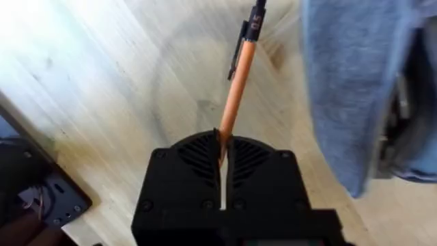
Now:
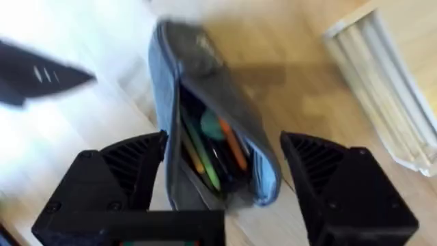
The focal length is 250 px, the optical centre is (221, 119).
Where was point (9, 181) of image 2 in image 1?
[70, 117]
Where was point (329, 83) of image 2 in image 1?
out of view
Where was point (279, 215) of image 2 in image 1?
[395, 185]
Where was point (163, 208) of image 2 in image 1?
hidden
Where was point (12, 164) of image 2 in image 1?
[75, 96]
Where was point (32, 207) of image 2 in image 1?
[99, 151]
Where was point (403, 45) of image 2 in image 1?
out of view
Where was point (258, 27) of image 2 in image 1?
out of view
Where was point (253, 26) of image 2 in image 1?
out of view
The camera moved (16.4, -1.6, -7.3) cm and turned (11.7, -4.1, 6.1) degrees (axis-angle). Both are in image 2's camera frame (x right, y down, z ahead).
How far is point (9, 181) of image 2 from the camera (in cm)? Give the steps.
In image 1: (70, 117)
Lens distortion: small
Without the rotation = (70, 117) rotated by (-11.7, 4.1, -6.1) degrees = (93, 183)
Parallax in x = 93 - 9 = 84 px
Pixels from centre = 93 - 221 = -128 px
Depth = (focal length * move right - pixels from centre * move ahead) / parallax = (250 * 16.4 - (-128) * (-7.3)) / 84 = (4100 - 934.4) / 84 = 3165.6 / 84 = 37.7 cm
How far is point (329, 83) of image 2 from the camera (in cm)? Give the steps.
In image 1: out of view, so can't triangulate
Depth ~ 31.4 cm
